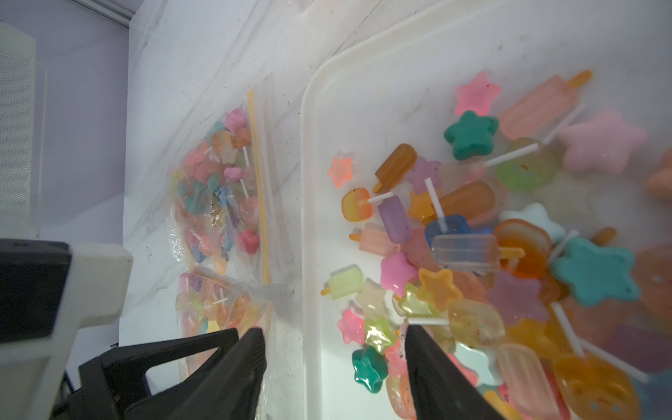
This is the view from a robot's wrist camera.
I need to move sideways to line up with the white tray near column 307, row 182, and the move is 2.0 cm left.
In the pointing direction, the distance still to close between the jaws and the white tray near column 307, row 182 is 11.5 cm.
